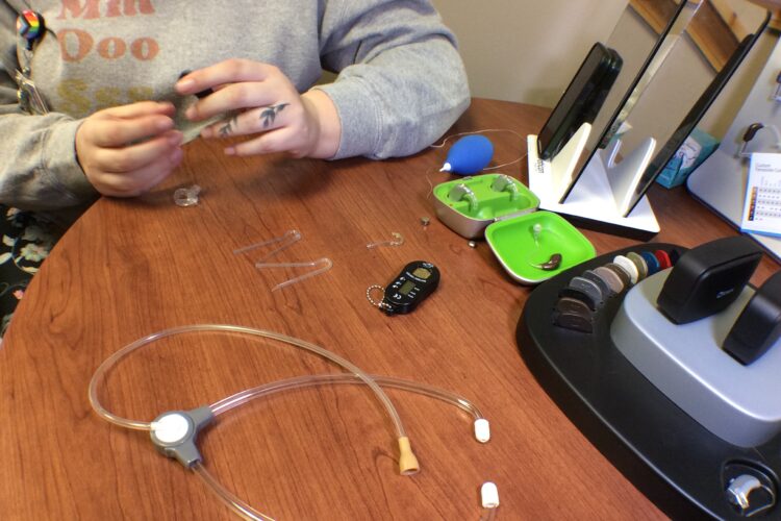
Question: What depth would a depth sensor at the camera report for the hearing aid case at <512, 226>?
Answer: The hearing aid case at <512, 226> sits about 53.7 cm away.

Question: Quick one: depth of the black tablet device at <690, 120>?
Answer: About 52.8 cm from the camera.

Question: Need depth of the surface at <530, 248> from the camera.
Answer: It's about 53.0 cm away.

